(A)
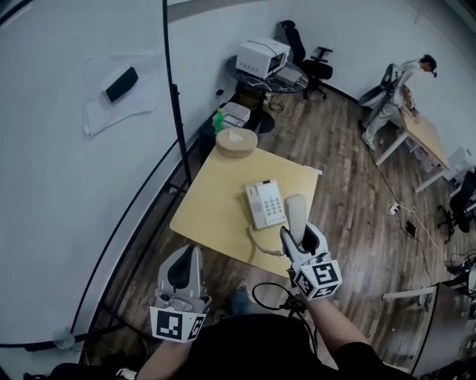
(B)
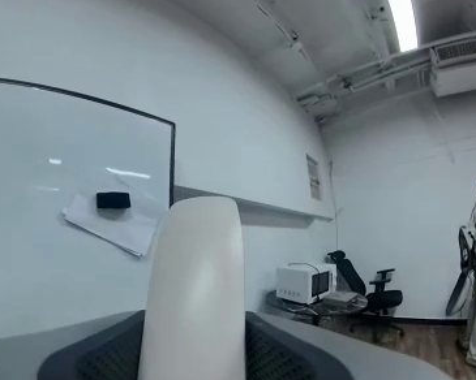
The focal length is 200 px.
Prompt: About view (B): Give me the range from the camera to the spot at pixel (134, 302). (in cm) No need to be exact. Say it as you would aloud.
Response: fifty-four centimetres

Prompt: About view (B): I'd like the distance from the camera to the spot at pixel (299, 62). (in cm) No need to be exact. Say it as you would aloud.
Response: two hundred fifteen centimetres

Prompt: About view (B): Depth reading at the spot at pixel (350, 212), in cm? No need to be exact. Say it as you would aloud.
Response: two hundred seventy-five centimetres

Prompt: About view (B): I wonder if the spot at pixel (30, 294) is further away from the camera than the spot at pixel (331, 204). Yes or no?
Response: no

